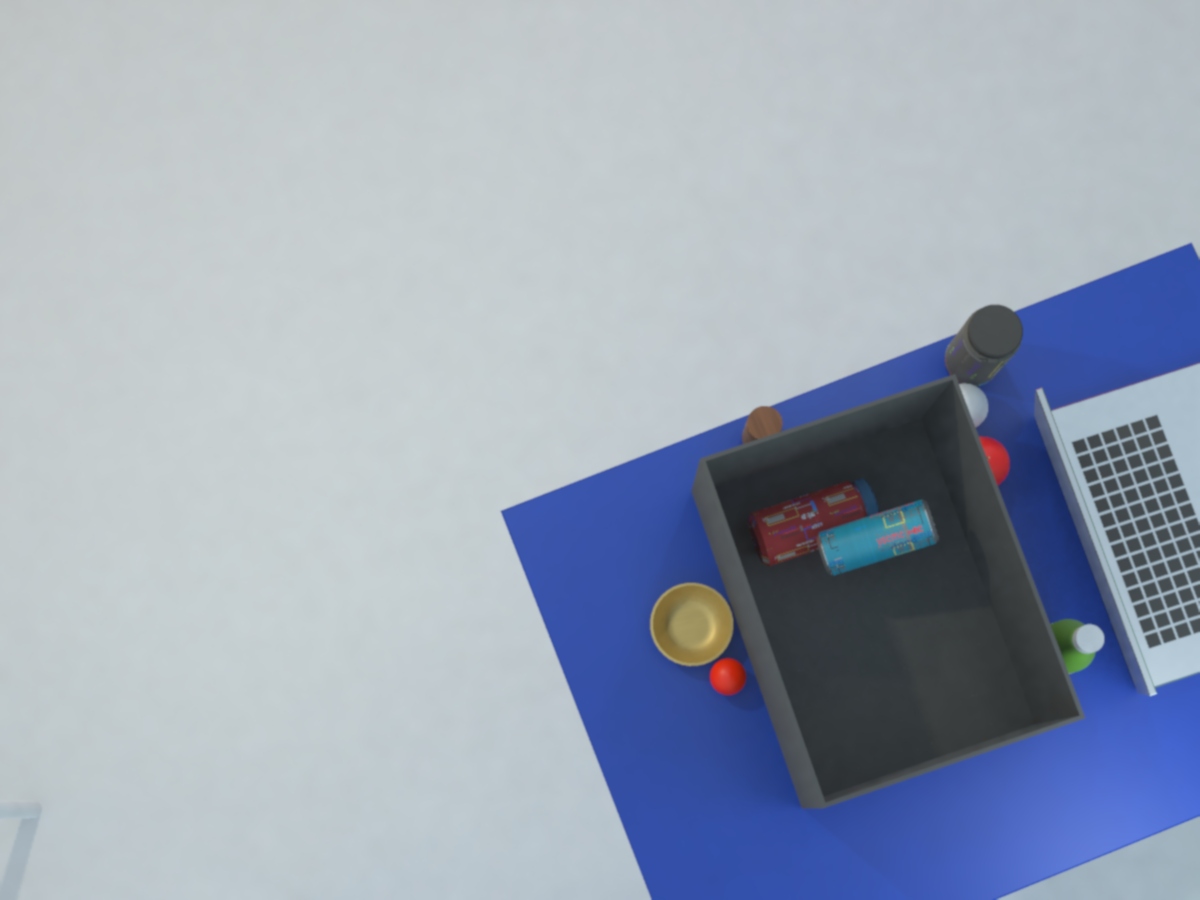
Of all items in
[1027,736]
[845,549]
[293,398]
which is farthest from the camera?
[293,398]

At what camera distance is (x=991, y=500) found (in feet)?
6.94

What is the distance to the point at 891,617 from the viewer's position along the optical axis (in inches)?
89.68

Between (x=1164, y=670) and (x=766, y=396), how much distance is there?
1099mm

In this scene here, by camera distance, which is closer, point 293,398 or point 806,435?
point 806,435

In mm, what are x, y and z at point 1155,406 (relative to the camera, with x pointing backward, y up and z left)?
(-2315, 53, -677)

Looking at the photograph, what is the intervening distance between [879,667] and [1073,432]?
0.37 m

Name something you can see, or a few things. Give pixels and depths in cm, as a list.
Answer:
- jar (808, 518): 223.3 cm

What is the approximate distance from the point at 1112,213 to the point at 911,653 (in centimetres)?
130.7

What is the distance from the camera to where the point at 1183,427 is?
231.0 cm

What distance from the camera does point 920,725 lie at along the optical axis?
7.395 ft

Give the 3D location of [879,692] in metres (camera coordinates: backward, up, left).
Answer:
(-2.261, -0.289, -0.333)

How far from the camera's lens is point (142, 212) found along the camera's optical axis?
3.29 metres

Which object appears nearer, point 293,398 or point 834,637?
point 834,637

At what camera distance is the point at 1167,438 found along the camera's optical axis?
90.86 inches

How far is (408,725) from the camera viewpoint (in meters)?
3.12

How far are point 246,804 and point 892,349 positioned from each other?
131.8cm

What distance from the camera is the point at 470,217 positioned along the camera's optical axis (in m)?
3.28
